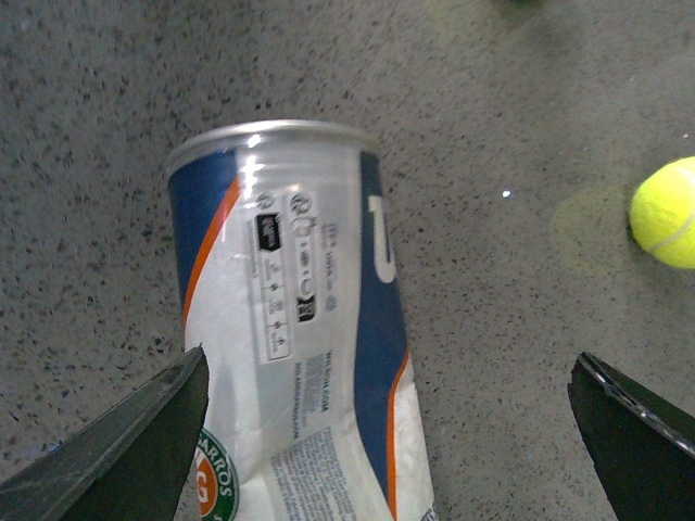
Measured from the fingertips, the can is 0.041 m away.
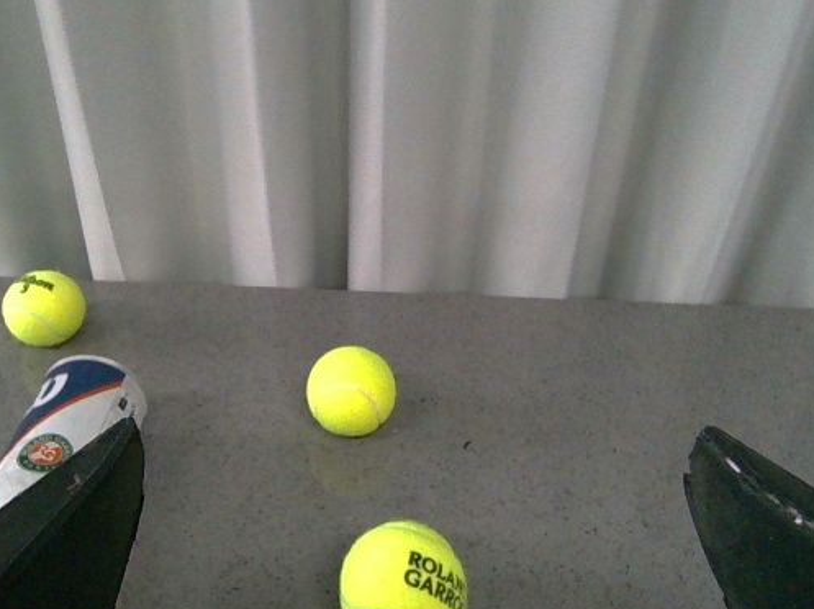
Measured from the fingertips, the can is 0.387 m away.
